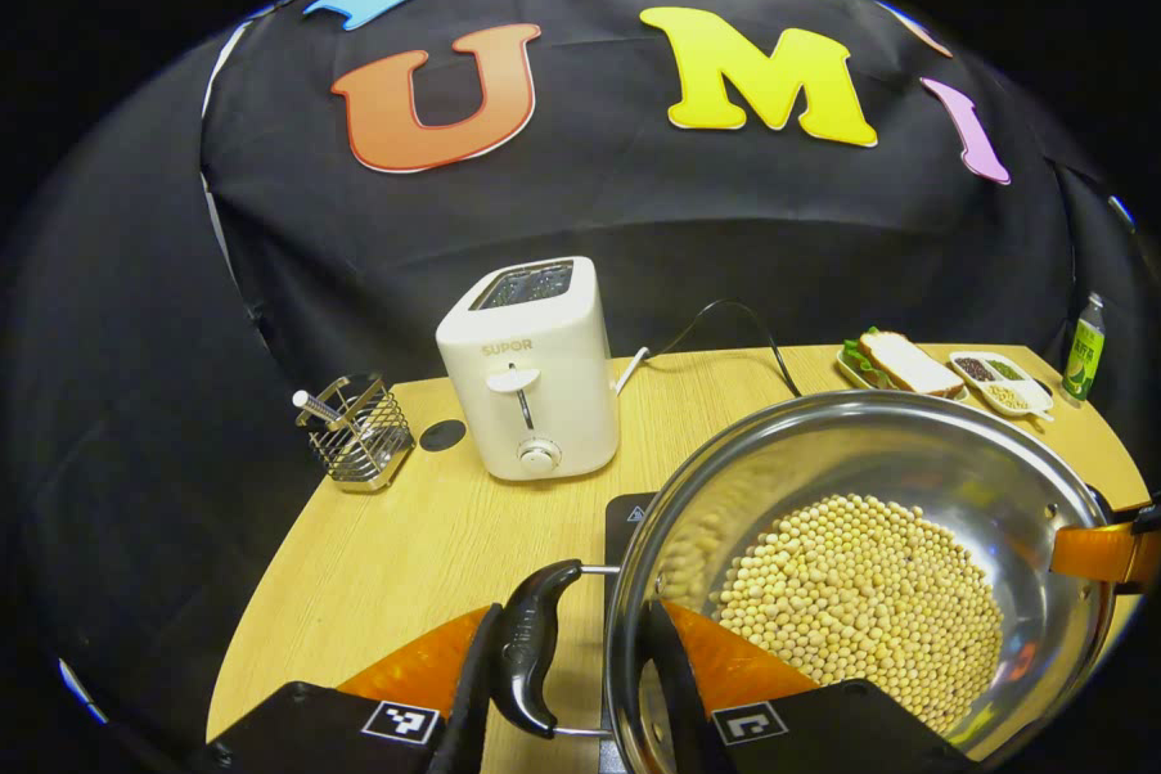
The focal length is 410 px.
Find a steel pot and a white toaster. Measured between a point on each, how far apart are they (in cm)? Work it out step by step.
Steel pot: pixel (928, 444), depth ~ 17.5 cm
White toaster: pixel (535, 367), depth ~ 26.8 cm
Offset in the image plane ~ 23.6 cm
Depth offset = 26.8 - 17.5 = 9.3 cm
Distance = sqrt(offset in the image plane**2 + depth offset**2) = sqrt(23.6**2 + 9.3**2) = 25.4 cm
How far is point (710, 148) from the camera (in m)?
0.39
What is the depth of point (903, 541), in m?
0.17
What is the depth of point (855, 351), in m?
0.40
